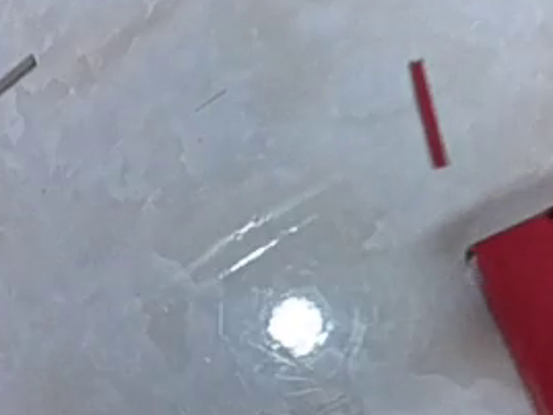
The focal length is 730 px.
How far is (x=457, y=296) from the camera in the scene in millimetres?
209

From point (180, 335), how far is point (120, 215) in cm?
4.4

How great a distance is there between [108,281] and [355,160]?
89 mm

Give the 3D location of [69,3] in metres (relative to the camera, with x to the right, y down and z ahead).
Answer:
(-0.079, -0.076, 0.261)

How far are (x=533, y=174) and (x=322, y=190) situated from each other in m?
0.065

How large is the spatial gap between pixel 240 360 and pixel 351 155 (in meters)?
0.071

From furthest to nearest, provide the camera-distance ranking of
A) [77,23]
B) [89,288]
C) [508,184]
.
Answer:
[77,23] → [89,288] → [508,184]

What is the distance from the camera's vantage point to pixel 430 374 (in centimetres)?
20.6

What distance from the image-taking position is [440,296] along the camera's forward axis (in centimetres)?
21.0

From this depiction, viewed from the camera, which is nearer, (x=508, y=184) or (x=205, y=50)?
(x=508, y=184)

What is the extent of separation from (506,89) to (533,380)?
0.304 feet

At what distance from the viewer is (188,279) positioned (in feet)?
0.747

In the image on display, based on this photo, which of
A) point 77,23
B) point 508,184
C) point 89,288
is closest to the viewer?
point 508,184

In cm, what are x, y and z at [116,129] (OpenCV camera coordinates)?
(-5.5, -2.6, 24.4)

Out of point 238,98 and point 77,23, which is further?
point 77,23

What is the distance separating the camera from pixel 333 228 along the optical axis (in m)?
0.221

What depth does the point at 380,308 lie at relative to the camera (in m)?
0.213

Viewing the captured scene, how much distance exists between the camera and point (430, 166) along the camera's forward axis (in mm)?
219

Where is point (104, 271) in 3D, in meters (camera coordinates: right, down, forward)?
(-0.057, 0.020, 0.234)

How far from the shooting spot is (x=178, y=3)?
250 mm

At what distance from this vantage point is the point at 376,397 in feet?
0.683

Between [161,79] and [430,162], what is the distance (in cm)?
9.5
